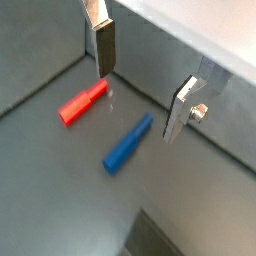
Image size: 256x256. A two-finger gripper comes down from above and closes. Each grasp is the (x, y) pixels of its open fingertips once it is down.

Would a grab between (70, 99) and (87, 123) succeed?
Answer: Yes

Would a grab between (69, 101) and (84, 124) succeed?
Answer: Yes

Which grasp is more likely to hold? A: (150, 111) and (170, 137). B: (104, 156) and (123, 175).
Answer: B

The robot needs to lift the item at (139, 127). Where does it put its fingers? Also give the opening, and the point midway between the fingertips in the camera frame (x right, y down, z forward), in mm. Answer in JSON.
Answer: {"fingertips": [[122, 135], [141, 154]], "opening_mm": 39, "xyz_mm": [10, 18, 248]}

